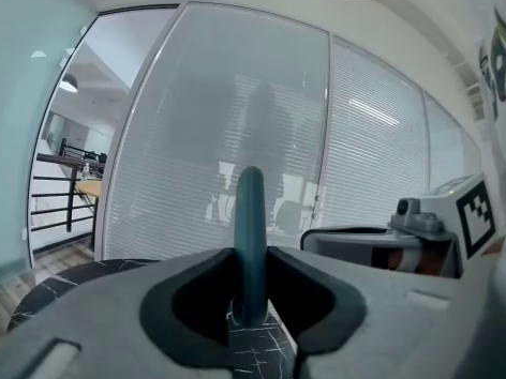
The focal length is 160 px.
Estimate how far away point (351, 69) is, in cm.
96.0
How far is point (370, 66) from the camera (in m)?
0.99
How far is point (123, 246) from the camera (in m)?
0.70
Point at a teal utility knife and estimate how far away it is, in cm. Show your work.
Pixel: (249, 221)
Edges: (234, 246), (266, 246)
Span in pixels = 266 - 234 = 32 px
True span ≈ 2.3 cm
Depth = focal length · true span / span in pixels = 160 · 2.3 / 32 = 11.5 cm
